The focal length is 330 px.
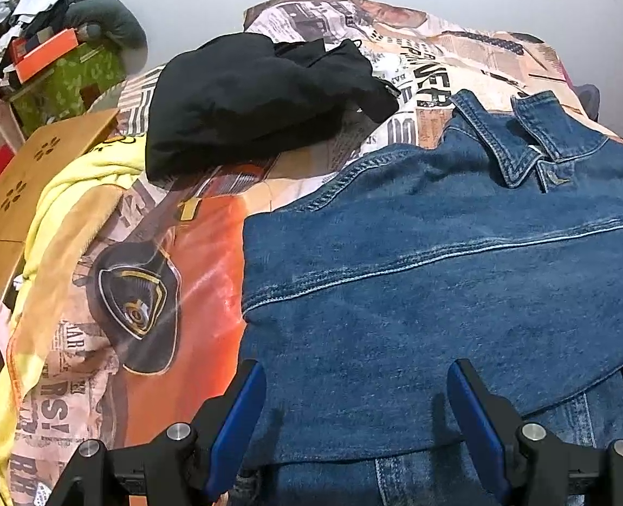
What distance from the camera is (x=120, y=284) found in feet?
0.903

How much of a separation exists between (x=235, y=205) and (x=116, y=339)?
0.575 feet

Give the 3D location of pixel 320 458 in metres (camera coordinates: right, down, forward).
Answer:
(0.001, 0.088, 0.124)

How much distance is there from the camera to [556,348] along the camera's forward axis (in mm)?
137

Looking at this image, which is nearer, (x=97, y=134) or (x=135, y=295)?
(x=135, y=295)

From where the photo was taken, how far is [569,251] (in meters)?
0.172

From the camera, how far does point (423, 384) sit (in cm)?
14.0

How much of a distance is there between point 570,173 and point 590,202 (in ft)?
0.134

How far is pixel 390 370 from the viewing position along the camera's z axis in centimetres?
14.9

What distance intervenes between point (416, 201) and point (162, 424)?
0.837ft

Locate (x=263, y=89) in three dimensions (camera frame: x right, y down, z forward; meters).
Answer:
(-0.052, -0.161, 0.300)

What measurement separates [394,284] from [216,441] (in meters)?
0.136

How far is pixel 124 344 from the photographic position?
255 millimetres

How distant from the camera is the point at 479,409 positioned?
0.250ft

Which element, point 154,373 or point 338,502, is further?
point 154,373

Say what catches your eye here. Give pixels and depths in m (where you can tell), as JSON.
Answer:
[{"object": "yellow garment", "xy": [58, 214]}, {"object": "black garment", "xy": [259, 93], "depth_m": 0.301}, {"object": "wooden board", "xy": [14, 192]}, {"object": "green box", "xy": [64, 77]}, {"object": "blue denim jacket", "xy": [464, 278], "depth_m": 0.175}, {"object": "printed newspaper-pattern cover", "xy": [138, 278], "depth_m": 0.286}]

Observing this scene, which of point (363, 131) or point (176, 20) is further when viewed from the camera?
point (176, 20)

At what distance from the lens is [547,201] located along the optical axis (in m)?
0.213
